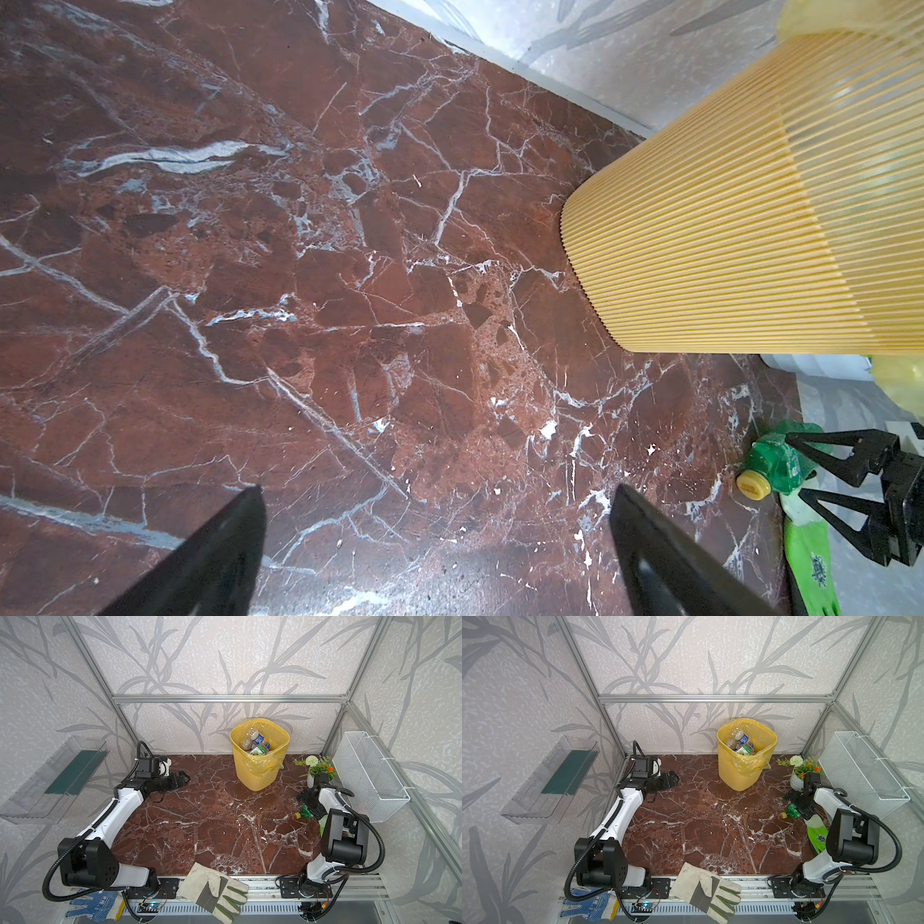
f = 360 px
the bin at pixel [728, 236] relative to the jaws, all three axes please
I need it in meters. right 0.219 meters, up 0.012 meters and forward 0.193 meters
